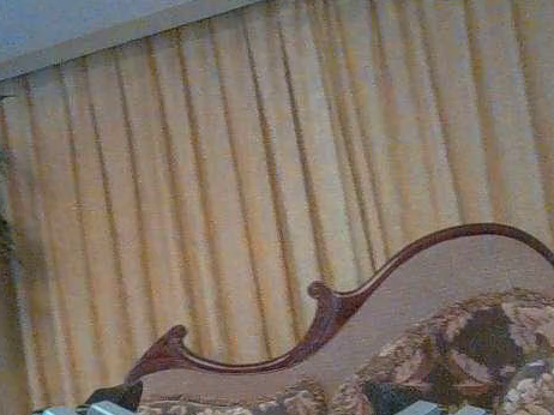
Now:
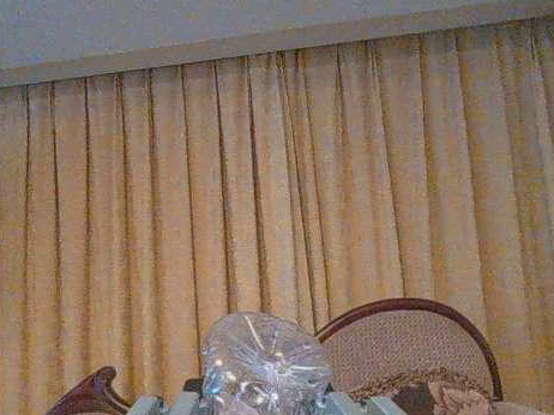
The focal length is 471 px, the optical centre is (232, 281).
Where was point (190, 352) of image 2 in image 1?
[251, 304]
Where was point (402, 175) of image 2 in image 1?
[449, 99]
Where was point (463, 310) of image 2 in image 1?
[528, 228]
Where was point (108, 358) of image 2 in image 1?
[173, 319]
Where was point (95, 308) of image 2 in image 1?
[155, 274]
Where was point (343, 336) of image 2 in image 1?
[405, 270]
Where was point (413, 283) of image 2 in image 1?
[470, 208]
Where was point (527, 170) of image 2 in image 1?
out of view
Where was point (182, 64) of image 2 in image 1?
[209, 17]
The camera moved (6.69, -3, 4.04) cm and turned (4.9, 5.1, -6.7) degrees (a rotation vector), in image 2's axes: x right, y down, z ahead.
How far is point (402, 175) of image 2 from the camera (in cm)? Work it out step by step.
In image 1: (449, 99)
Lens distortion: small
With the camera's turn undone = (449, 99) rotated by (-4.9, -5.1, 6.7) degrees = (411, 172)
Shift in x = 411 - 402 = 9 px, too small to triangulate
Depth ≈ 219.8 cm
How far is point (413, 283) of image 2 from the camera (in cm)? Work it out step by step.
In image 1: (470, 208)
Lens distortion: small
With the camera's turn undone = (470, 208) rotated by (-4.9, -5.1, 6.7) degrees = (422, 275)
Shift in x = 422 - 413 = 9 px, too small to triangulate
Depth ≈ 214.6 cm
